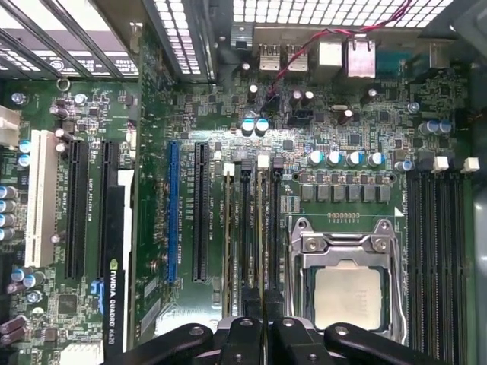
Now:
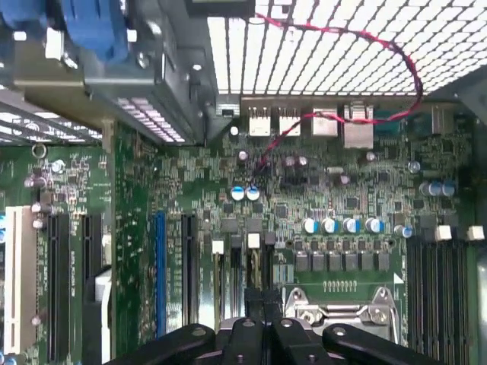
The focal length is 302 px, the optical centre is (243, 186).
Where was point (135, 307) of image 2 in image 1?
[153, 207]
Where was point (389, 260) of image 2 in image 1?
[391, 193]
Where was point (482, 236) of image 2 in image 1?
[477, 167]
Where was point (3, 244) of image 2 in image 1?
[27, 167]
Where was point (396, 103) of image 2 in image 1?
[395, 39]
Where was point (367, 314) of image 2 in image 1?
[369, 243]
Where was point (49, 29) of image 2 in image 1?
out of view
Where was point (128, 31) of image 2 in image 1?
out of view
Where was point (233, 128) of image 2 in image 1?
[244, 65]
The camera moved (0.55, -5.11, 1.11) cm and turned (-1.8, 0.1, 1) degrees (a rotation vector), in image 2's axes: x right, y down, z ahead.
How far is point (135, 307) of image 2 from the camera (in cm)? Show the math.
Match in image 1: (153, 207)
Lens distortion: small
Corrected for the turn = (153, 207) rotated by (1.8, -0.1, -1) degrees = (153, 199)
Parallax in y = 199 − 307 = -108 px
Pixels from centre = 199 − 186 = 13 px
Depth = (focal length × move down − pixels from centre × move ahead) ÷ parallax = (302 × (-5.11) − 13 × 1.11) ÷ (-108) = (-1543.22 − 14.43) ÷ (-108) = -1557.65 ÷ (-108) = 14.4 cm
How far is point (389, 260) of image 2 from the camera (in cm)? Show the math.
Match in image 1: (391, 193)
Lens distortion: small
Corrected for the turn = (391, 193) rotated by (1.8, -0.1, -1) degrees = (390, 181)
Parallax in y = 181 − 260 = -79 px
Pixels from centre = 181 − 186 = -5 px
Depth = (focal length × move down − pixels from centre × move ahead) ÷ parallax = (302 × (-5.11) − (-5) × 1.11) ÷ (-79) = (-1543.22 − (-5.55)) ÷ (-79) = -1537.67 ÷ (-79) = 19.5 cm
